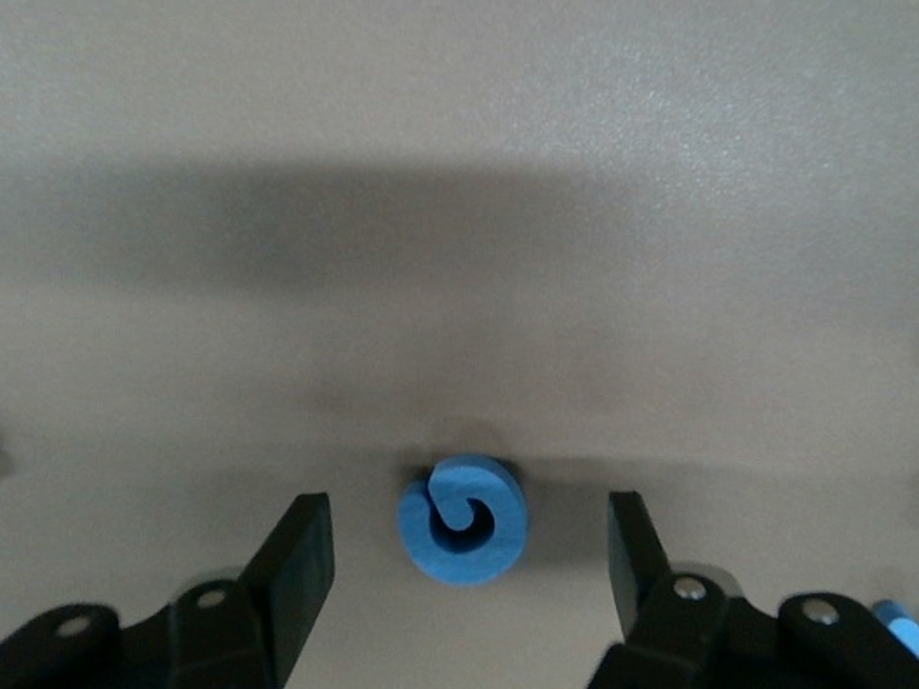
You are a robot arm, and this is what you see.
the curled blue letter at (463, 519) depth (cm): 16.4
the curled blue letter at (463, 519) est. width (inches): 1.2
